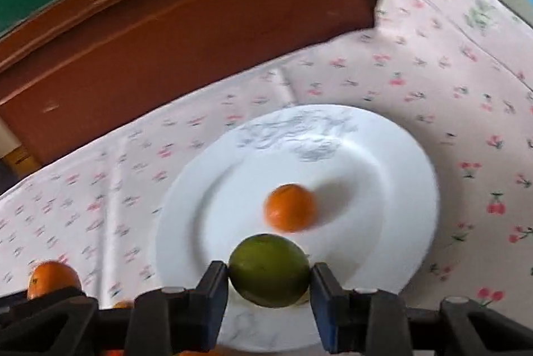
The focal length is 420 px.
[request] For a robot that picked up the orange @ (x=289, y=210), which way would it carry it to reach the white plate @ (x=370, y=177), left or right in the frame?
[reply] right
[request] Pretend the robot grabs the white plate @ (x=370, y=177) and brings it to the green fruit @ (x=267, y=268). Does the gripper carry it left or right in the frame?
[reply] left
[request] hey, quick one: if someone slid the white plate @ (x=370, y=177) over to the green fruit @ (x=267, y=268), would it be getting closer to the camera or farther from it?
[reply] closer
